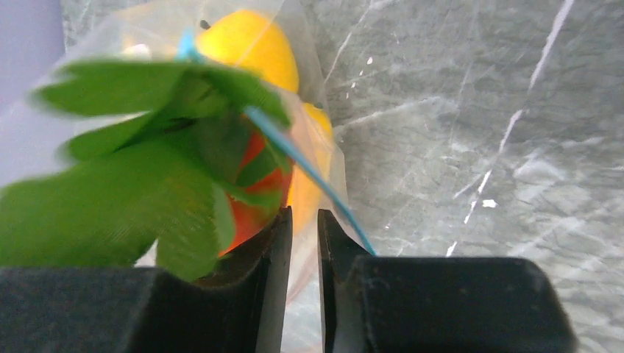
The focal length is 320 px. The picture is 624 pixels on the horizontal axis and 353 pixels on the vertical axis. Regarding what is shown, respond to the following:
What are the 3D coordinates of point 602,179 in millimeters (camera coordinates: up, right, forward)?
(-3, 164, 182)

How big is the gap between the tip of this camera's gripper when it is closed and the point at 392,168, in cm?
11.3

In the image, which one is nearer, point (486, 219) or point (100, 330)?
point (100, 330)

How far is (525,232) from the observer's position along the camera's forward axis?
209 mm

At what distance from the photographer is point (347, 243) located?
0.322 ft

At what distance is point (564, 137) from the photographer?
0.608 ft

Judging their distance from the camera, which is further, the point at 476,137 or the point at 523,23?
the point at 476,137

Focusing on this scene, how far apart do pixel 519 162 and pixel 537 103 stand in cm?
3.7

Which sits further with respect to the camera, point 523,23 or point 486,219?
point 486,219

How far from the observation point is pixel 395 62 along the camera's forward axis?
21.9 cm

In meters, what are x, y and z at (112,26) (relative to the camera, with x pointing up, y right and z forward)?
(0.161, -0.222, 0.342)

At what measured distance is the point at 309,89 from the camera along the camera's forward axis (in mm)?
256

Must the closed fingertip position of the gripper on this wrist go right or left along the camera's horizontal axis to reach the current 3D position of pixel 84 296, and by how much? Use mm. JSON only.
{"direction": "left", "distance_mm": 18}

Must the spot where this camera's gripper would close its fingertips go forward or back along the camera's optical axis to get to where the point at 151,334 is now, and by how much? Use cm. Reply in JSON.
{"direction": "back", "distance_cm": 11.7}

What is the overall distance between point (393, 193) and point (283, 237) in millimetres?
146

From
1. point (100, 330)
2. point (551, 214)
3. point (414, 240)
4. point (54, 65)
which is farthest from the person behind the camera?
point (54, 65)

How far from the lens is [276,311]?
0.326 ft

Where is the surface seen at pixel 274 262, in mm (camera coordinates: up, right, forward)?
(-25, -13, 93)

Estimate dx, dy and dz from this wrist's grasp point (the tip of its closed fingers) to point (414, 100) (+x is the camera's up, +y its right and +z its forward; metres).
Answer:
(0.070, 0.073, 0.071)

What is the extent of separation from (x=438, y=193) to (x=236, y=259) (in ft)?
0.591

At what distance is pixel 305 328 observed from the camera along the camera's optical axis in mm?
333

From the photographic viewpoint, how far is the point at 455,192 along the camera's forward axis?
0.223 m

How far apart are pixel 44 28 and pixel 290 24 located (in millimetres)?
356

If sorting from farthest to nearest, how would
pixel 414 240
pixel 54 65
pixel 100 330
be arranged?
1. pixel 54 65
2. pixel 414 240
3. pixel 100 330

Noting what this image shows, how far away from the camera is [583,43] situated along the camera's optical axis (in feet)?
0.558

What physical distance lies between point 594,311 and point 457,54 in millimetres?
186

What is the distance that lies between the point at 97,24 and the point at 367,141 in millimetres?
345
